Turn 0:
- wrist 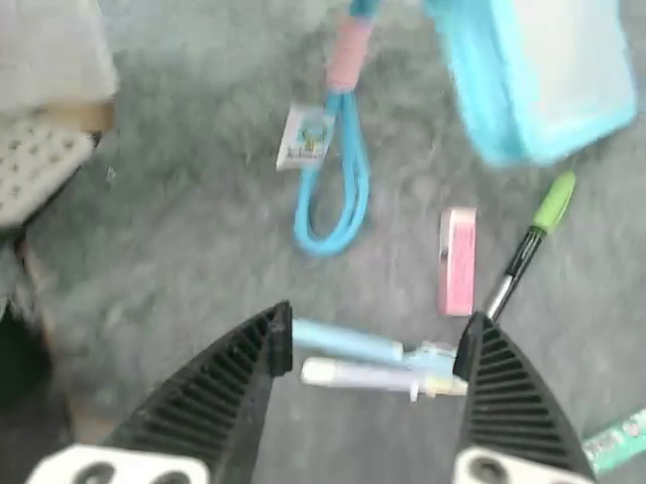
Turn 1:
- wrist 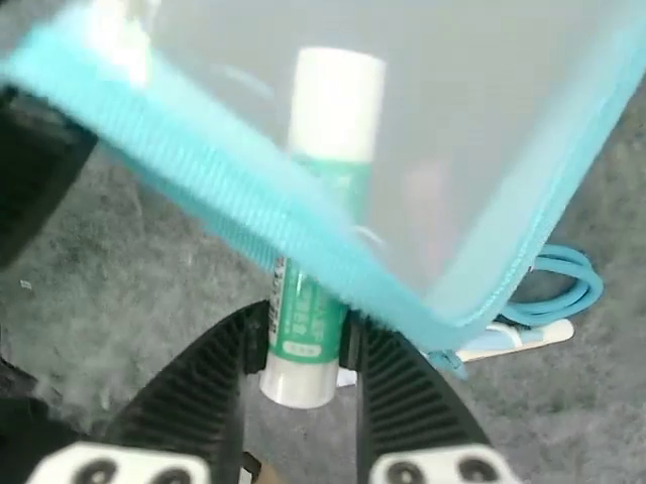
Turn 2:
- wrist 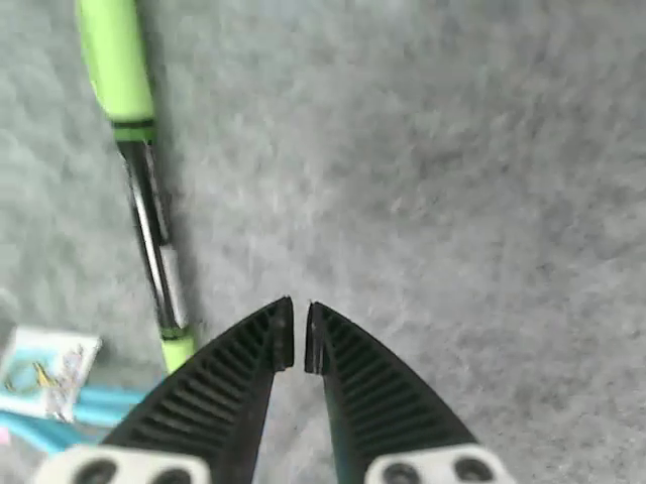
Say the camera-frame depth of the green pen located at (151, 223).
~14.6cm

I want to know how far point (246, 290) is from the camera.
~16.1cm

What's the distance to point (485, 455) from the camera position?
~7.6cm

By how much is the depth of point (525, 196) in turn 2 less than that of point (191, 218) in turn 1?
6.7cm

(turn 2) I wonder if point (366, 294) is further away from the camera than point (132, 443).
Yes

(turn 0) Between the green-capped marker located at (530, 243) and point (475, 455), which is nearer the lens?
Point (475, 455)

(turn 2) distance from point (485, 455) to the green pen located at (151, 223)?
~11.6cm

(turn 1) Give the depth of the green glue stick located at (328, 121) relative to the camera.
~9.4cm

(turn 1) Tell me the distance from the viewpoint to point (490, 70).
~19.3cm

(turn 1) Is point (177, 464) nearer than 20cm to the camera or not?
Yes

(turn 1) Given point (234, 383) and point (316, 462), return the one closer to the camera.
Point (234, 383)

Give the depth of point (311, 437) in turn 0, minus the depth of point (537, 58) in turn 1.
5.8cm

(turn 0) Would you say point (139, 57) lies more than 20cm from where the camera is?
Yes

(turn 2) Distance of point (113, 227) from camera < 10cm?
No

